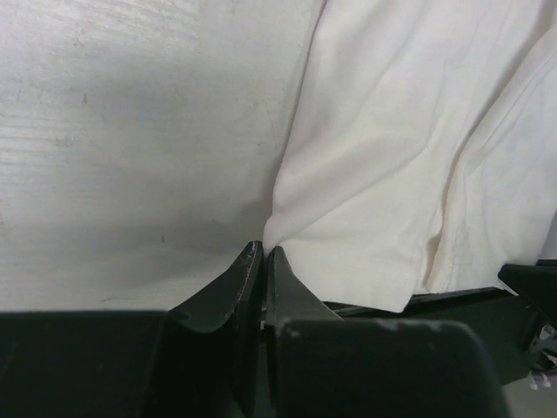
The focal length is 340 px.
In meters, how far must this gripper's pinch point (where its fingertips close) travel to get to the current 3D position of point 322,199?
0.041

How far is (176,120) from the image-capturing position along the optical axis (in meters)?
0.139

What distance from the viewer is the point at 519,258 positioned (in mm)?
275

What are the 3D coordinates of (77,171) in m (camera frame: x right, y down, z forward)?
(-0.077, -0.016, 0.132)

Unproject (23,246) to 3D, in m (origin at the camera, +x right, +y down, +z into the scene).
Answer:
(-0.101, 0.013, 0.134)

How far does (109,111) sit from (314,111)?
0.086 m

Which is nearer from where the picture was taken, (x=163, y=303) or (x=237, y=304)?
(x=237, y=304)

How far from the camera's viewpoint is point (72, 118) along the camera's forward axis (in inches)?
4.90

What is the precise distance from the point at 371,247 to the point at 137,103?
14.2 centimetres

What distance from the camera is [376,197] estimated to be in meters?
0.191

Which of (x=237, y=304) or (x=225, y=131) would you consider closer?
(x=237, y=304)

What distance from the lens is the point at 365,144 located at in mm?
174

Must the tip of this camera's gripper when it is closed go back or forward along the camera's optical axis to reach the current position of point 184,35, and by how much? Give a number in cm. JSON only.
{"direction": "back", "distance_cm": 2.1}

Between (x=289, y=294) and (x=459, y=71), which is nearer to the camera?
(x=289, y=294)

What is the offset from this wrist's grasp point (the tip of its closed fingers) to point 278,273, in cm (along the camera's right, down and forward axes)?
(0.5, 0.1, -4.5)

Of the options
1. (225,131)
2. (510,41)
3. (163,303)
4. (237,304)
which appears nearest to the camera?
(237,304)

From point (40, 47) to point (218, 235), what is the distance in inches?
3.93

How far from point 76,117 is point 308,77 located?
0.314 feet

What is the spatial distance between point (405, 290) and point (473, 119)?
113 mm

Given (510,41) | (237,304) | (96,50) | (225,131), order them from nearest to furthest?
(237,304) < (96,50) < (225,131) < (510,41)

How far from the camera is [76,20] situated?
4.48 inches

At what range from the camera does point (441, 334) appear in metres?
0.032

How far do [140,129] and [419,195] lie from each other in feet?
0.518

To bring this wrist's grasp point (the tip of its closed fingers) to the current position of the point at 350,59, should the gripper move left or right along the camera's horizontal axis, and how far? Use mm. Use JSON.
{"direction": "right", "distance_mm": 39}

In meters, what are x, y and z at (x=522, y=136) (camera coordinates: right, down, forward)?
(0.167, -0.052, 0.230)

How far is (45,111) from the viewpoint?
120 mm

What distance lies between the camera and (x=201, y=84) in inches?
5.43
